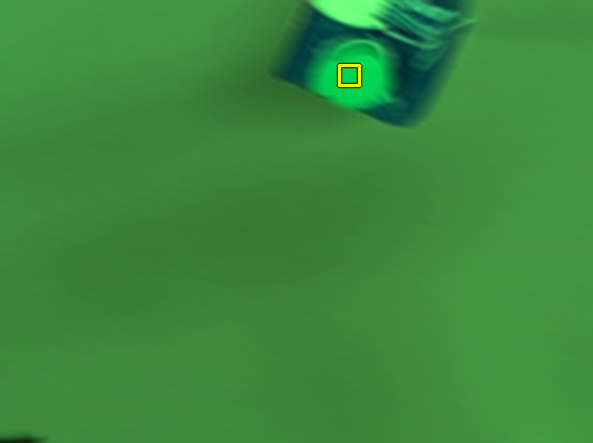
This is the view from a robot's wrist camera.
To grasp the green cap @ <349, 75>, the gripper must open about 35 millimetres.
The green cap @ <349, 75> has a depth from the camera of 447 millimetres.
